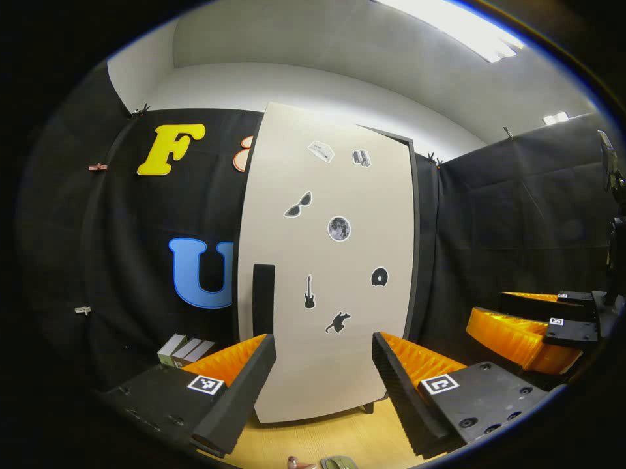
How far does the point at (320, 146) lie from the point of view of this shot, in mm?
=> 430 mm, roughly.
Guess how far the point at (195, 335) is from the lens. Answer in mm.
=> About 662 mm.
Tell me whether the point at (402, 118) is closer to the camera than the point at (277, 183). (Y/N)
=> N.
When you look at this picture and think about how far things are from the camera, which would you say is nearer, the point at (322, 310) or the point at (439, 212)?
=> The point at (322, 310) sits closer.
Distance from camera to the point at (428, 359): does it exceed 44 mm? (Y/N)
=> Y.
